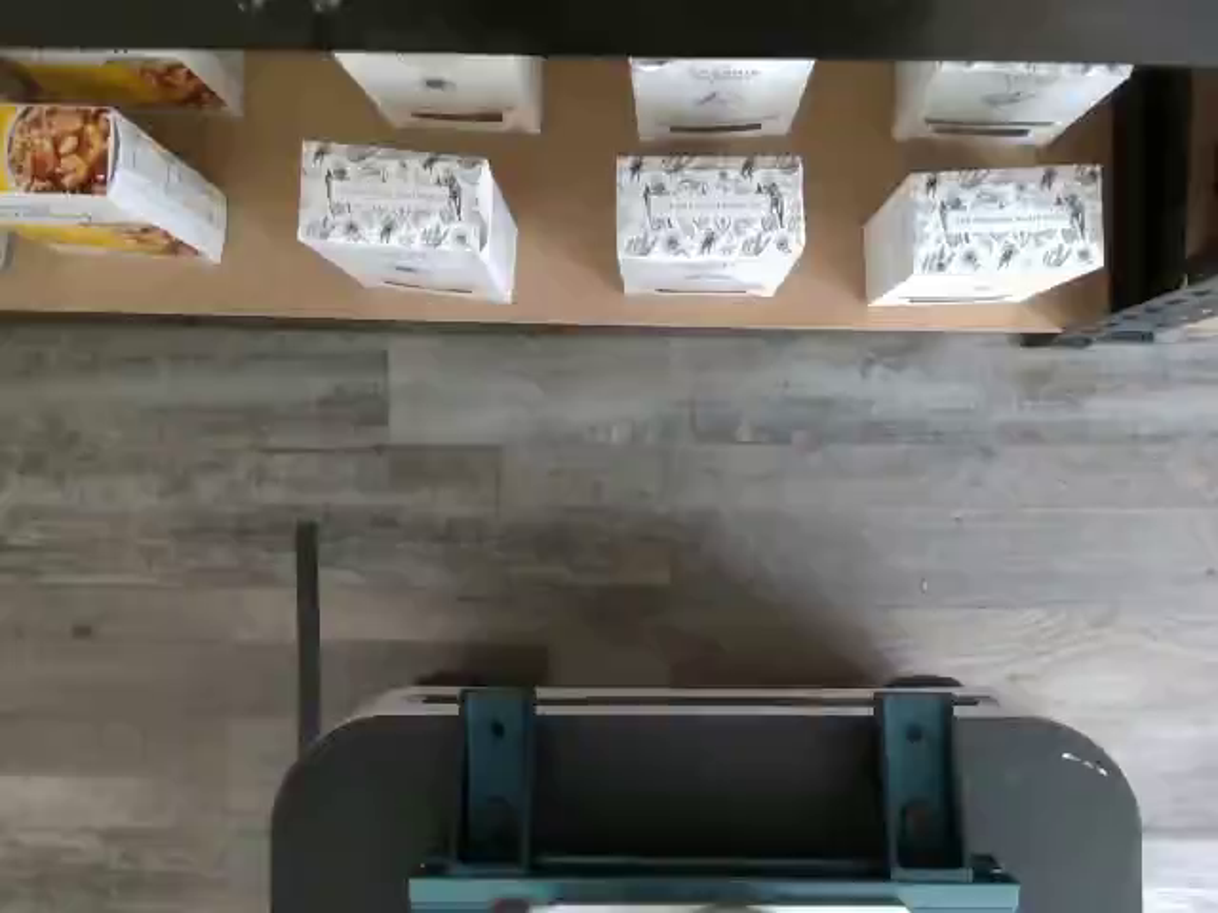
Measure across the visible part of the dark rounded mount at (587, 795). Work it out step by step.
Real size ≈ 50.4 cm
Edge pixels: (276, 795), (1133, 795)
Size in pixels = 1133 - 276 = 857 px
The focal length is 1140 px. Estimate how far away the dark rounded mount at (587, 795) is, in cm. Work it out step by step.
Distance = focal length * real size / size in pixels = 1140 * 50.4 / 857 = 67.0 cm
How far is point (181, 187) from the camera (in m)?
0.837
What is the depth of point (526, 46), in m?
0.340
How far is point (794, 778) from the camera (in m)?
0.687
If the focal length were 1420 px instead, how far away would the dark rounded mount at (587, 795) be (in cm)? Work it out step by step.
Distance = focal length * real size / size in pixels = 1420 * 50.4 / 857 = 83.5 cm
